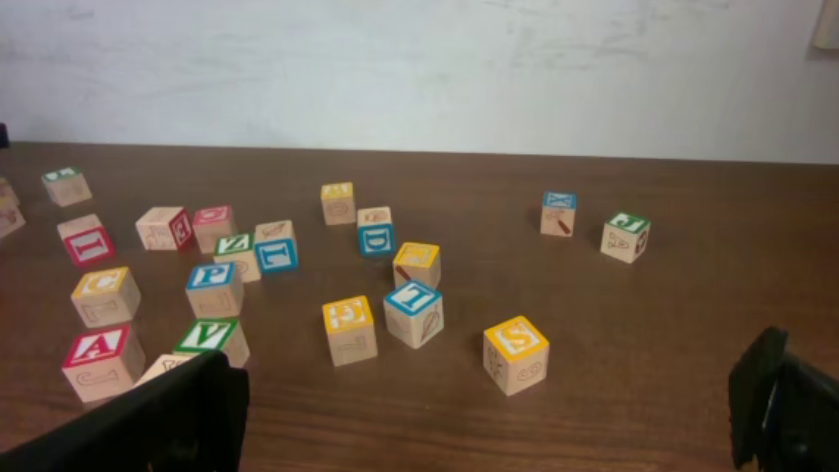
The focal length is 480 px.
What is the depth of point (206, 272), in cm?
36.5
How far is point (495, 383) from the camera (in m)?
0.310
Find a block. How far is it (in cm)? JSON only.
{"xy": [515, 341], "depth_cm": 30.0}
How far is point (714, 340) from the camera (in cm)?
34.2
